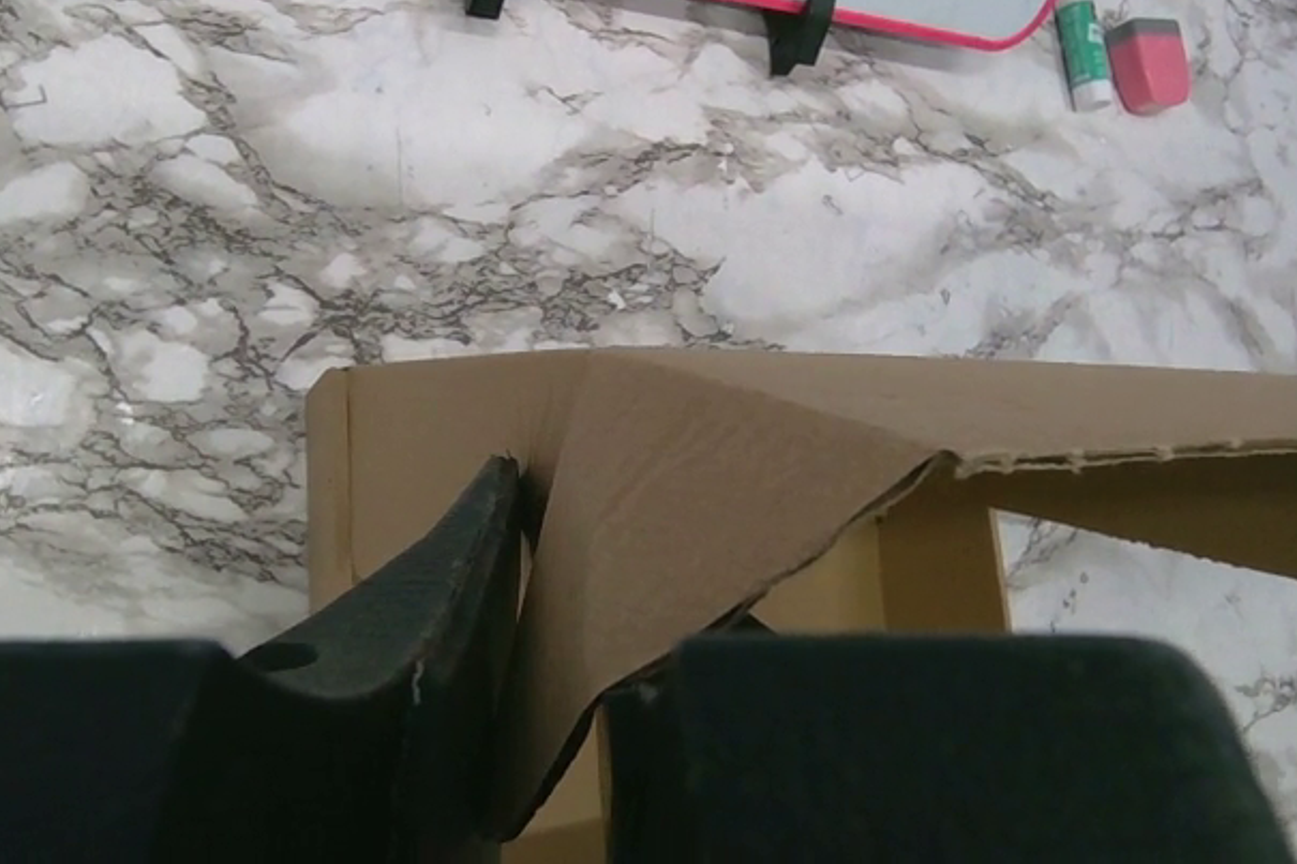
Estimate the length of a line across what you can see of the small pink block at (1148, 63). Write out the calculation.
True span ~ 5.3 cm
Endpoints: (1137, 20), (1160, 110)
Span in pixels = sqrt((1160 - 1137)**2 + (110 - 20)**2) = 93 px
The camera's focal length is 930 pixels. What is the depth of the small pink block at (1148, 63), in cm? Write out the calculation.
Distance = focal length * true span / span in pixels = 930 * 5.3 / 93 = 53.0 cm
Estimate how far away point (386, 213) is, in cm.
35.2
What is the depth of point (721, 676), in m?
0.035
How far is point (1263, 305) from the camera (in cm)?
58.2
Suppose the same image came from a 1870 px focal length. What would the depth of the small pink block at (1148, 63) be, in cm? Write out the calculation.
Distance = focal length * true span / span in pixels = 1870 * 5.3 / 93 = 106.6 cm
